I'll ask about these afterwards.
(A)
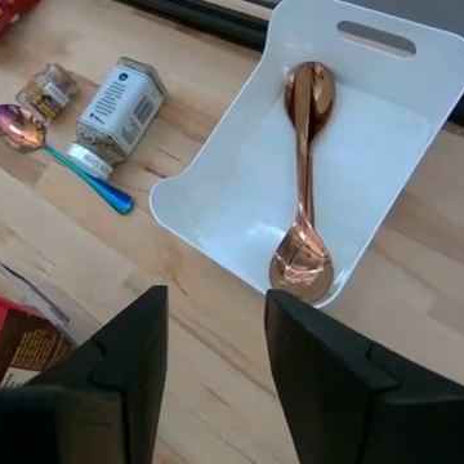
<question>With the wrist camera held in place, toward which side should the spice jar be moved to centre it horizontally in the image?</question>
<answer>right</answer>
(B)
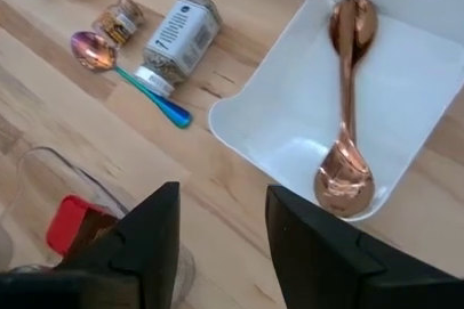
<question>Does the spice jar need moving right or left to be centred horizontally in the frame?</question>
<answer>right</answer>
